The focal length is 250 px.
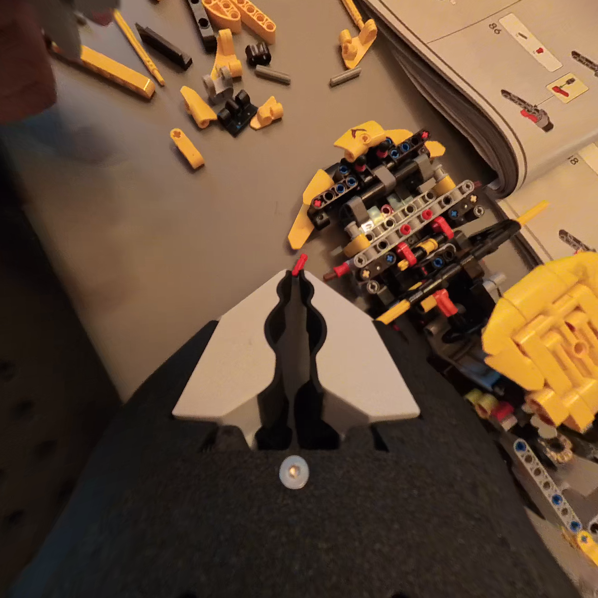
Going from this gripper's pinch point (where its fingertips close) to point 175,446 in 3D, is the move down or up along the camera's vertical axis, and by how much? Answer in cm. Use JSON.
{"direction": "down", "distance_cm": 4.9}

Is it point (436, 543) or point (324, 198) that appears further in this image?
point (324, 198)

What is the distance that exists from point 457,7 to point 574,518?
31.8 centimetres

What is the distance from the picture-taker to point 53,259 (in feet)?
0.469

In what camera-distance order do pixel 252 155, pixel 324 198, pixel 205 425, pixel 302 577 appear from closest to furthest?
pixel 302 577
pixel 205 425
pixel 324 198
pixel 252 155

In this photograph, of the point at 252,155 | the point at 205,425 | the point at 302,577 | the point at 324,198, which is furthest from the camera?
the point at 252,155

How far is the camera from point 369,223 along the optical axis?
142mm

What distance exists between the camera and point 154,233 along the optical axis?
15.1 centimetres

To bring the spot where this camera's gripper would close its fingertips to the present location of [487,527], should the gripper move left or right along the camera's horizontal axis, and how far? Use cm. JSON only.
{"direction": "right", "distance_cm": 3.3}

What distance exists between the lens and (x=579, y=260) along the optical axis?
107mm

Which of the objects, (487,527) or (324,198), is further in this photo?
(324,198)

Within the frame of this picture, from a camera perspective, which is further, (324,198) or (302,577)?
(324,198)

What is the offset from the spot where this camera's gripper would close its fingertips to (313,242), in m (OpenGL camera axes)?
(0.010, 0.022, -0.010)

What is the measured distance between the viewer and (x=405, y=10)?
0.557 feet

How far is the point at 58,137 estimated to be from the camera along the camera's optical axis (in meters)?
0.148

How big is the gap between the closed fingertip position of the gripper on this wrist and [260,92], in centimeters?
12.4

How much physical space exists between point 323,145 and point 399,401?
16.5 cm

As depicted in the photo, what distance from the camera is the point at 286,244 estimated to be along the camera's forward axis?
16.0 cm

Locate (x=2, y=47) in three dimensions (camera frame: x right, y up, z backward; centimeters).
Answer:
(-11.0, 9.4, -9.3)

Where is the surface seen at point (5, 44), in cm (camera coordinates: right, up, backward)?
(-10.9, 9.5, -9.3)

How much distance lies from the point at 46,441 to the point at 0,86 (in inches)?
6.01

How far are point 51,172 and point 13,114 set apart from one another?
38mm

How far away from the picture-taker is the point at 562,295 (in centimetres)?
10.6

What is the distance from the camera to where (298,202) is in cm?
16.3

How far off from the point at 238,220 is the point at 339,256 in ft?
0.222

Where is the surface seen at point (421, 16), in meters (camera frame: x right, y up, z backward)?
(0.083, 0.192, -0.170)

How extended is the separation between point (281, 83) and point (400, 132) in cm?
8.6
